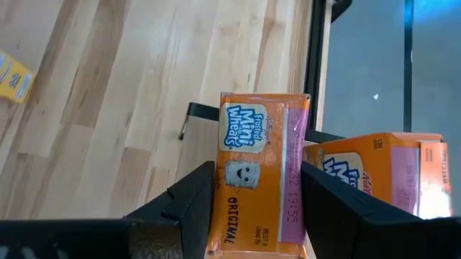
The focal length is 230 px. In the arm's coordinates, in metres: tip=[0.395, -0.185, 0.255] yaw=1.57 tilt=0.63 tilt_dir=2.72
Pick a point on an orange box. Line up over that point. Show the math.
Orange box: at (256, 218)
Going straight down, the gripper lands at: (257, 169)
Gap right in the image ≈ -0.007 m
Gap up in the image ≈ -0.019 m
Image right, in the arm's axes = (cos(yaw), sin(yaw)) = (cos(1.57), sin(1.57)) = (0.001, 1.000)
Image up, in the arm's axes = (-sin(yaw), cos(yaw)) = (-1.000, 0.001)
Move = gap right · image right + gap up · image up = -0.007 · (0.001, 1.000) + (-0.019) · (-1.000, 0.001) = (0.019, -0.007) m
Target = tip + move = (0.395, -0.185) + (0.019, -0.007) = (0.414, -0.192) m
Length of the move = √(0.019² + (-0.007)²) = 0.02025 m
Lined up before moving (within 0.02 m)? 0.02025 ≥ 0.02, so no
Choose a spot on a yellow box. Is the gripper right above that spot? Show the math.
Yellow box: at (16, 75)
Going straight down, the gripper lands at: (257, 169)
Gap right in the image ≈ -0.222 m
Gap up in the image ≈ 0.117 m
Image right, in the arm's axes = (cos(yaw), sin(yaw)) = (cos(1.57), sin(1.57)) = (0.001, 1.000)
Image up, in the arm's axes = (-sin(yaw), cos(yaw)) = (-1.000, 0.001)
Move = gap right · image right + gap up · image up = -0.222 · (0.001, 1.000) + 0.117 · (-1.000, 0.001) = (-0.117, -0.222) m
Target = tip + move = (0.395, -0.185) + (-0.117, -0.222) = (0.278, -0.407) m
Length of the move = √((-0.117)² + (-0.222)²) = 0.251 m
Lined up (within 0.02 m)? 0.251 ≥ 0.02, so no
